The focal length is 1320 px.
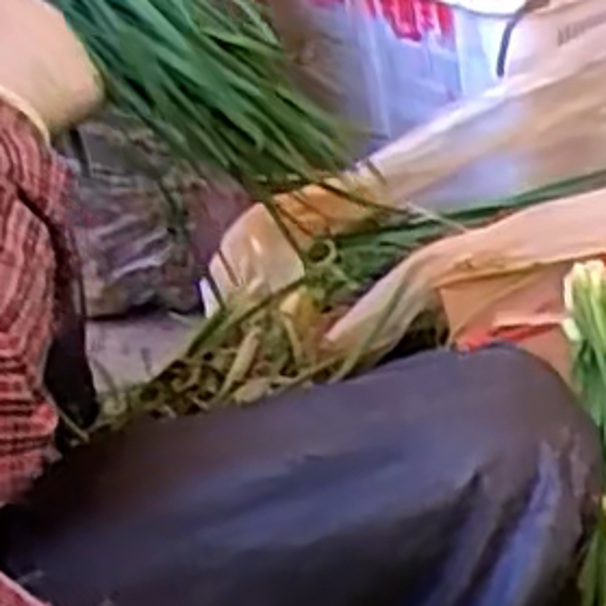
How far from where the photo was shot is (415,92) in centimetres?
156.6

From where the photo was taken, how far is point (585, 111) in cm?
137.5

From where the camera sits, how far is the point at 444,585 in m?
0.619

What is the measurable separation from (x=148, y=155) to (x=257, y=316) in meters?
0.357

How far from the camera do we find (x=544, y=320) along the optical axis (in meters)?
0.991

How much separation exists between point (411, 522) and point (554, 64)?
78.4 cm

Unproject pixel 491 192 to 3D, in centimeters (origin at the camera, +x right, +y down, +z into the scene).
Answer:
(20.3, -11.9, 142.3)

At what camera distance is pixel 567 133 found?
4.569 ft

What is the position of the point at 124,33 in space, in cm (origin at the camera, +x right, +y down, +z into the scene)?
(-10.8, -16.3, 83.2)

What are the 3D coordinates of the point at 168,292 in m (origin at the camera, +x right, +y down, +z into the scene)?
(-0.153, -0.011, 1.539)

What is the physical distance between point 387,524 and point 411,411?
0.183 feet

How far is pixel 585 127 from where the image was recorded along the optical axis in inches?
54.76

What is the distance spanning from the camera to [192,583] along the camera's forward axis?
627 mm

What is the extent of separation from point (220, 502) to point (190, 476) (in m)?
0.020

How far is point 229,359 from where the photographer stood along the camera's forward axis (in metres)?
1.184

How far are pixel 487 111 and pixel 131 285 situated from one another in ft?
1.530

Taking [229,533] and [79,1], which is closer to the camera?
[229,533]

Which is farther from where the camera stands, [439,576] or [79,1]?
[79,1]

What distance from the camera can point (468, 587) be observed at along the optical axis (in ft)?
2.033

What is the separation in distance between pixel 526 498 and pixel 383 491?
0.068m
